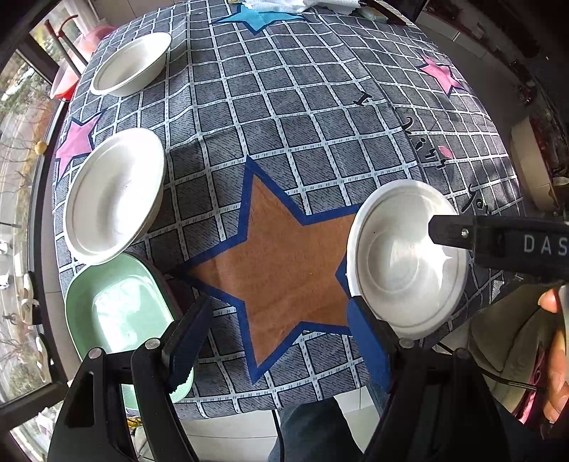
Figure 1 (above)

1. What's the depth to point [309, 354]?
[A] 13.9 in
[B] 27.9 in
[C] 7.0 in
C
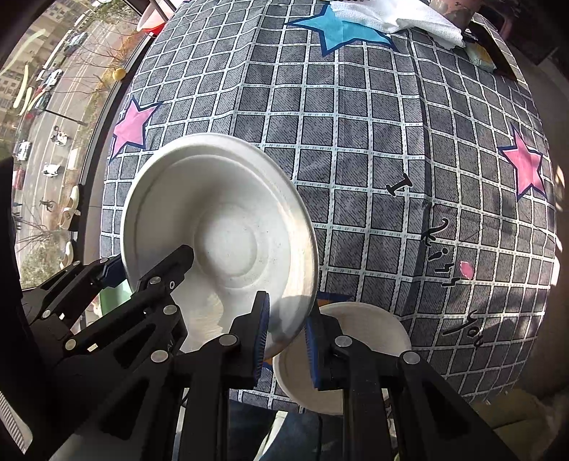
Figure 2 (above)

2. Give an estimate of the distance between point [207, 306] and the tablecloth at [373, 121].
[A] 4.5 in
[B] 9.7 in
B
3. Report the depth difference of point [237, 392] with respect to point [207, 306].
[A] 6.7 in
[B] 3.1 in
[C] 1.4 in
B
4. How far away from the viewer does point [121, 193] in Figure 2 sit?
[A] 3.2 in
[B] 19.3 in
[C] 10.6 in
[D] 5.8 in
C
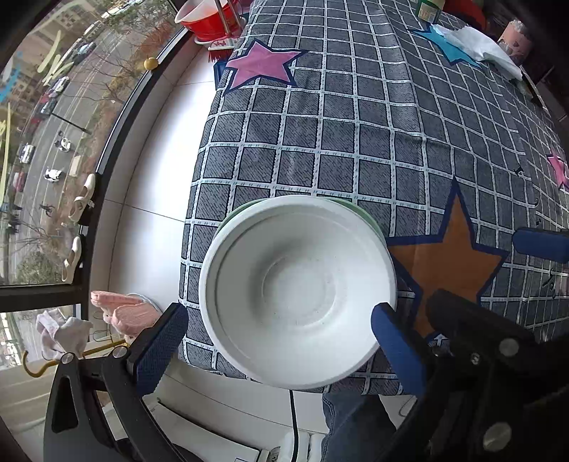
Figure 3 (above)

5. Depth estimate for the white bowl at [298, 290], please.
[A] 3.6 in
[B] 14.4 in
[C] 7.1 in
C
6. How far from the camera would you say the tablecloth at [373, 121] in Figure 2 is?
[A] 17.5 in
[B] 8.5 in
B
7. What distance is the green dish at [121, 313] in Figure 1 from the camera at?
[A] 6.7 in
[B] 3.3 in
A
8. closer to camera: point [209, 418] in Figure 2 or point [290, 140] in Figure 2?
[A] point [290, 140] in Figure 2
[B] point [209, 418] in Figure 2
B
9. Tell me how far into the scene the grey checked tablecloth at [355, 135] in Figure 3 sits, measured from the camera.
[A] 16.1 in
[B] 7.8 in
B
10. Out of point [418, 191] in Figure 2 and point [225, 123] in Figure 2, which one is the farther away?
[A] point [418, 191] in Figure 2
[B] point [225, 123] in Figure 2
B
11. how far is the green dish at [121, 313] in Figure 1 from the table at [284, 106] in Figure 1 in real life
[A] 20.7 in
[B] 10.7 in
B
